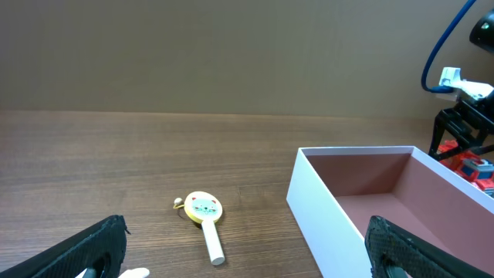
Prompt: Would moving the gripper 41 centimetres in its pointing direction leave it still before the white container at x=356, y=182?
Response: No

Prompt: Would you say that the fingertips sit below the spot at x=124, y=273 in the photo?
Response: No

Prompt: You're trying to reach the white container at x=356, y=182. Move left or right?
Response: Right

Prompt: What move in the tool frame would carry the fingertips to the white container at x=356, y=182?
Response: 16.3 centimetres right / 15.3 centimetres down / 24.1 centimetres forward

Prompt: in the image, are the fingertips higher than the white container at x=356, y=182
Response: No

